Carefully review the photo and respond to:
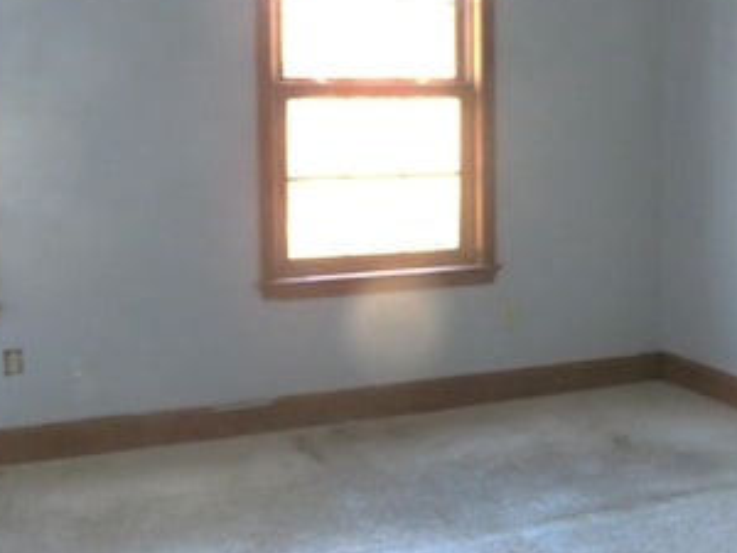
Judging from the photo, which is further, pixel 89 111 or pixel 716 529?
pixel 89 111

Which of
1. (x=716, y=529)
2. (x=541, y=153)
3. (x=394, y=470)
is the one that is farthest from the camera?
(x=541, y=153)

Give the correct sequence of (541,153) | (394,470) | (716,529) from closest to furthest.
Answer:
(716,529)
(394,470)
(541,153)

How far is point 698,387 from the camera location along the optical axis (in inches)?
188

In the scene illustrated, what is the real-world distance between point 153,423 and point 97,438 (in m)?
0.20

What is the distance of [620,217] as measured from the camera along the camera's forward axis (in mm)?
4874

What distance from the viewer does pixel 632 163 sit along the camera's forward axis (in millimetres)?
4863

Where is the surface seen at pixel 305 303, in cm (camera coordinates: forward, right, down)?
(442, -24, 10)

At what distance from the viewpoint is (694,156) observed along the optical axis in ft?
15.4

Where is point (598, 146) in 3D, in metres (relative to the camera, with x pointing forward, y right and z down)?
(4.78, 1.02, -0.57)

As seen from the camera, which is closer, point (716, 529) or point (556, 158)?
point (716, 529)

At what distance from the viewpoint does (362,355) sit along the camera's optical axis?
4.52 m

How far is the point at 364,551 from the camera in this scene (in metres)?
3.26

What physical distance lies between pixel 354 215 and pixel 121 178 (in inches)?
36.7

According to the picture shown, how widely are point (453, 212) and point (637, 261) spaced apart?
36.5 inches

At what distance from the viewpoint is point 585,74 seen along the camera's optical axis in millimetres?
4711

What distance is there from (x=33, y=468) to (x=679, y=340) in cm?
273

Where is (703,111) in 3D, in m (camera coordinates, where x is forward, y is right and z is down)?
(4.61, 1.45, -0.71)

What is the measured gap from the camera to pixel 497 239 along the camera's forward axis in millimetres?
4664

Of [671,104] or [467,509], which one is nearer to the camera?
[467,509]

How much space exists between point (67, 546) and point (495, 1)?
2.63 metres

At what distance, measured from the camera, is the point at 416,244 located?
4.62 metres

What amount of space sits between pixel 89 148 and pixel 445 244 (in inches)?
58.7
